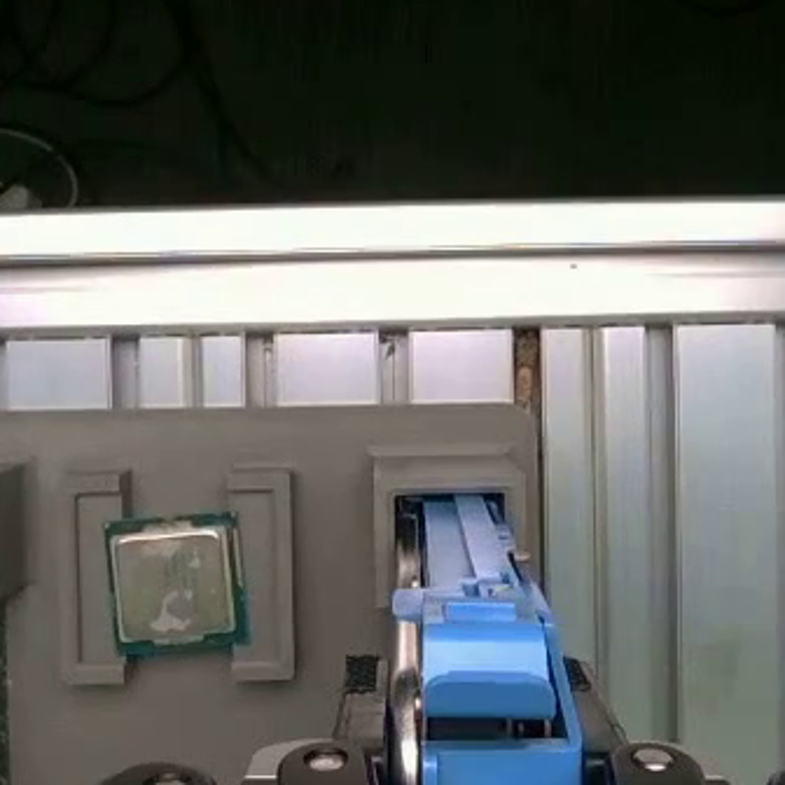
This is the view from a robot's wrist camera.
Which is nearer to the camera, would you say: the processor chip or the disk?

the disk

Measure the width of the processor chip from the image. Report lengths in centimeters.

about 3.6 cm

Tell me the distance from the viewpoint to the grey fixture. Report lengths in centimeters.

about 26.5 cm

